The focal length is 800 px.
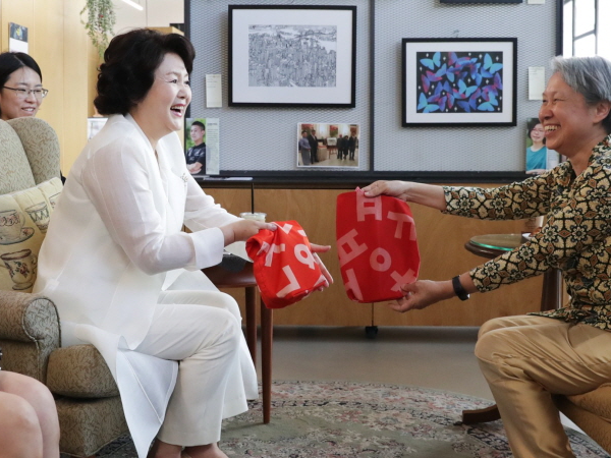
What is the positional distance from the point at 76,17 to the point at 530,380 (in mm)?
7296

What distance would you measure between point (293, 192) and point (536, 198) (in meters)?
1.76

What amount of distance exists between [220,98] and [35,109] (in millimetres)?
1008

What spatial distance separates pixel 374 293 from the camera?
7.48 feet

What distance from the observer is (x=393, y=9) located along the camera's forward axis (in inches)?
165

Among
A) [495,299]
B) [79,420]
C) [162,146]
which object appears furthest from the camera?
[495,299]

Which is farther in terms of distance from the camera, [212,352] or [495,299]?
[495,299]

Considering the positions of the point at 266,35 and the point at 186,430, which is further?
the point at 266,35

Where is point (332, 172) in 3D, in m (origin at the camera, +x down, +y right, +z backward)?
(-0.30, 0.14, -4.26)

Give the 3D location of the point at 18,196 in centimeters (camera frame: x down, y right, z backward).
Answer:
(-10, -86, -243)

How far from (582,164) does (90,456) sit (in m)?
1.49

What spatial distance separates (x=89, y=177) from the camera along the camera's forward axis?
2.11 metres

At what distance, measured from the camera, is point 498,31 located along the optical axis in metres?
4.17

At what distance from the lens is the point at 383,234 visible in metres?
2.30

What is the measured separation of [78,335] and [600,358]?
132 centimetres

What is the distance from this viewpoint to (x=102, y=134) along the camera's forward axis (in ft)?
7.15

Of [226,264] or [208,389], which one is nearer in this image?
[208,389]

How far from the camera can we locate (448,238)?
396 cm

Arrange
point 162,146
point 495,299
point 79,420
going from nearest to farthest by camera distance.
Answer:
point 79,420
point 162,146
point 495,299

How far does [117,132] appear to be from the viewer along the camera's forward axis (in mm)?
2153

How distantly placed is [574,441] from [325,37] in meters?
2.44

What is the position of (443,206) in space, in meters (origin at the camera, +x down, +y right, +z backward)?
(-0.07, 0.43, -2.48)

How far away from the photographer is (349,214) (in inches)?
91.7
